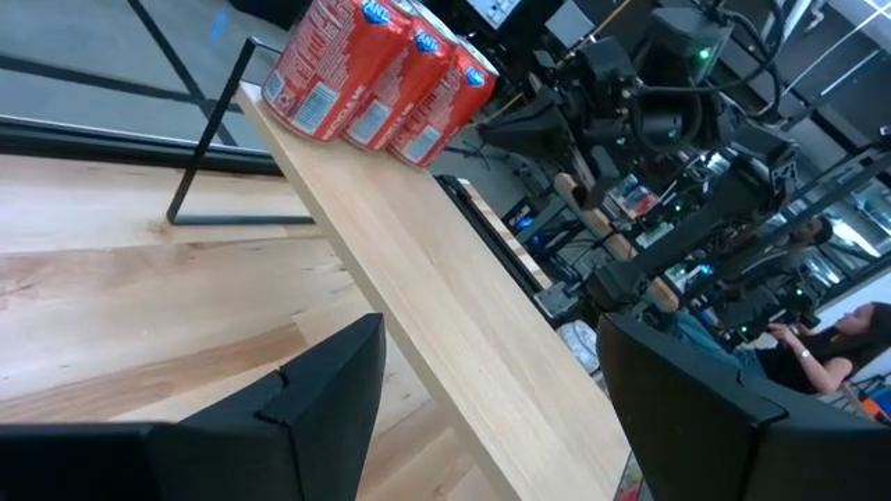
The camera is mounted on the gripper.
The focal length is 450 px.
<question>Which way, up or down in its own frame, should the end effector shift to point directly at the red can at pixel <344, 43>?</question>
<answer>up</answer>
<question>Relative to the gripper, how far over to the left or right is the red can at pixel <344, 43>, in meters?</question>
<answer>0.078 meters to the left</answer>
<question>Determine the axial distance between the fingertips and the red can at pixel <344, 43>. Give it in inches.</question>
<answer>8.7 inches</answer>
